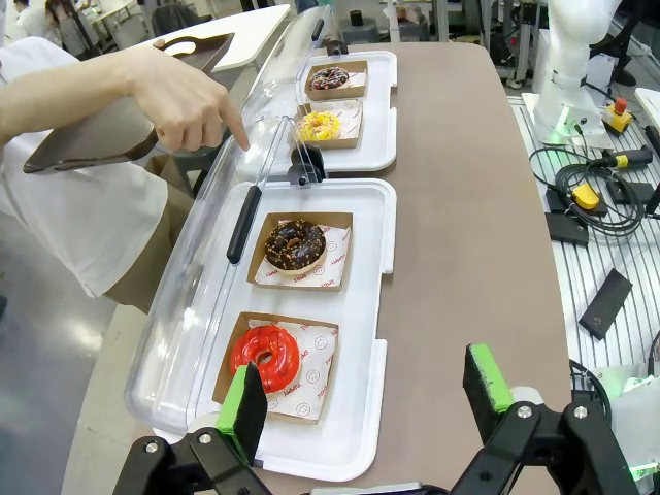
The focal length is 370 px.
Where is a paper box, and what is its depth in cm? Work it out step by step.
Location: (328, 275)
Edges: (255, 248), (350, 252)
Size in the image = √((350 - 255)² + (252 - 248)²) = 95 px
True size ≈ 14.3 cm
Distance = focal length · true size / size in the image = 370 · 14.3 / 95 = 55.7 cm
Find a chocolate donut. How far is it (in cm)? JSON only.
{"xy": [296, 242], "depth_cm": 54.8}
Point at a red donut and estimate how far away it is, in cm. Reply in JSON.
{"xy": [269, 345], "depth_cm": 45.2}
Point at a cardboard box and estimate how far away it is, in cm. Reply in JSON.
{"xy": [333, 219], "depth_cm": 57.3}
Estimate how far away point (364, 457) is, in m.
0.385
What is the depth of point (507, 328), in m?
0.478
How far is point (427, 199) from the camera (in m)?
0.625
